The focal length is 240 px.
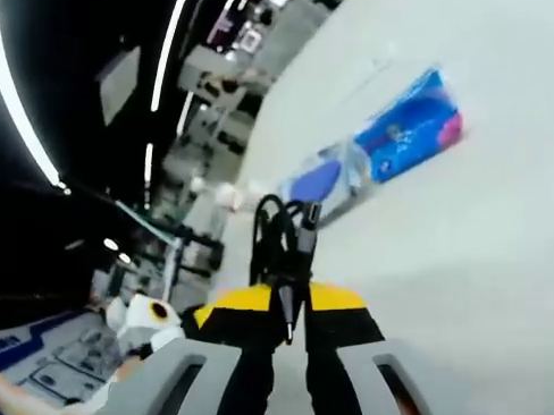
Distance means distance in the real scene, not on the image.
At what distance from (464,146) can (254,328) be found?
21.9cm

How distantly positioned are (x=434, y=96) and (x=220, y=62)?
14.554 feet

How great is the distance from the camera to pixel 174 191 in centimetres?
490.1

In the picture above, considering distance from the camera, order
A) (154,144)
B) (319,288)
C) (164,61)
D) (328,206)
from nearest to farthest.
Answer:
(319,288)
(328,206)
(164,61)
(154,144)

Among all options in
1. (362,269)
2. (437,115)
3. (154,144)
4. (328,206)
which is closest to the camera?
(437,115)

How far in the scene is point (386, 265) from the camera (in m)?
0.215

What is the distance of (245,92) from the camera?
3070 mm

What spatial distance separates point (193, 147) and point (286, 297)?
5065 millimetres

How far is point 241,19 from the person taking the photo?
276.3 centimetres

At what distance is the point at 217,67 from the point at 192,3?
1729 millimetres

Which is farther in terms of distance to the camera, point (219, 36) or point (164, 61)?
point (164, 61)

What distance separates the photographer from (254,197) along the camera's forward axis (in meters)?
0.447

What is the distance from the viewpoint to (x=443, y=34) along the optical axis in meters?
0.199

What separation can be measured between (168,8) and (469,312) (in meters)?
4.668

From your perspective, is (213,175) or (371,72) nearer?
(371,72)

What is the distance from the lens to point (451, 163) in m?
0.177

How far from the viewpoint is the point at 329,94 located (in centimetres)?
46.1

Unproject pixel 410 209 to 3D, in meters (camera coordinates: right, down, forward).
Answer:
(0.129, 0.005, 0.210)

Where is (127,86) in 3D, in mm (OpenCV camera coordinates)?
(-2201, -1660, 2676)

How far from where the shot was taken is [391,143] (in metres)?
0.247

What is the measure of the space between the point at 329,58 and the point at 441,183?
515mm

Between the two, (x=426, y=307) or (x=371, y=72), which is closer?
(x=426, y=307)

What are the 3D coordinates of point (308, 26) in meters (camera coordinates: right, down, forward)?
(0.134, -0.788, 0.834)
